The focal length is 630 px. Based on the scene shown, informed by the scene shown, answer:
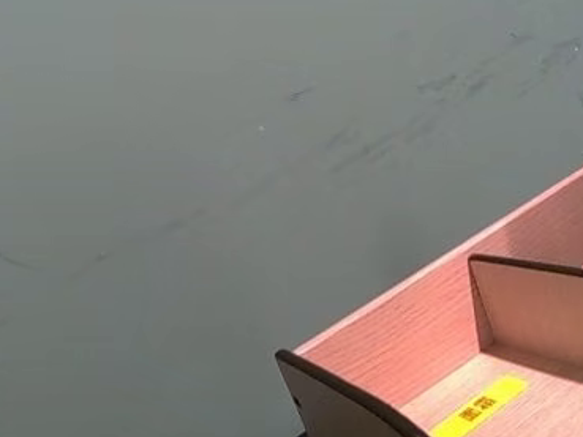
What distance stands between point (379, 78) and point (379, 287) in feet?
0.486

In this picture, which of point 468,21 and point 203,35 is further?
point 468,21

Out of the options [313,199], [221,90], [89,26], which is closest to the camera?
[89,26]

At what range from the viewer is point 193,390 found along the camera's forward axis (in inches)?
16.13

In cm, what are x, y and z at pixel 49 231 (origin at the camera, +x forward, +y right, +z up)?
(36.0, -14.5, -0.8)

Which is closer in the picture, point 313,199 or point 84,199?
point 84,199

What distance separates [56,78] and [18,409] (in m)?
0.203

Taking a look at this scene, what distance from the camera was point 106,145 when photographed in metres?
0.367

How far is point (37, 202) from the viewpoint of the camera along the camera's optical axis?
1.163ft

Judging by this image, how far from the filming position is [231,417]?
423 mm

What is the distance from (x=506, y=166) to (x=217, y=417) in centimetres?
28.3

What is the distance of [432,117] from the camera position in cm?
45.9

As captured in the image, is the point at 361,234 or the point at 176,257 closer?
the point at 176,257

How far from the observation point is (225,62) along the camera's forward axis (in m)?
0.392

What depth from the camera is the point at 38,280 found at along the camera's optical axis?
360mm

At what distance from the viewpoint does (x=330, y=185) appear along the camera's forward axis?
432mm

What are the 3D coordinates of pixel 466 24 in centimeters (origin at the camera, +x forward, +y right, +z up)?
(46.1, 12.4, 13.9)

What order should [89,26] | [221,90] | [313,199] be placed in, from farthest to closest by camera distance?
[313,199]
[221,90]
[89,26]

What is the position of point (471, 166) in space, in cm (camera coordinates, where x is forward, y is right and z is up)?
(47.8, 13.2, 3.9)

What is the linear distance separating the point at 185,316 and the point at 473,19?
293 mm

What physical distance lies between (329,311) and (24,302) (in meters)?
0.205

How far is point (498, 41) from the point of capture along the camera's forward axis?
1.556 ft

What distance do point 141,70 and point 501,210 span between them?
0.291 m
